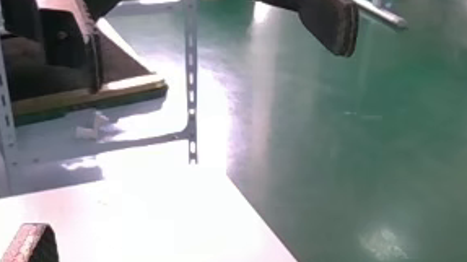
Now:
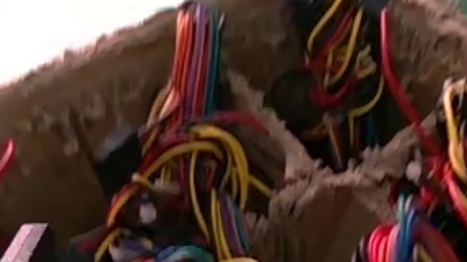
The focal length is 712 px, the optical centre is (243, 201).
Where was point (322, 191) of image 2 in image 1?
out of view
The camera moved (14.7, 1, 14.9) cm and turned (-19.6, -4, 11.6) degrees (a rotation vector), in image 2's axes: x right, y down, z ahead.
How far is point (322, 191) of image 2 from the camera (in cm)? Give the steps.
Same point in image 1: out of view, so can't triangulate
Depth by eye ≈ 26.7 cm
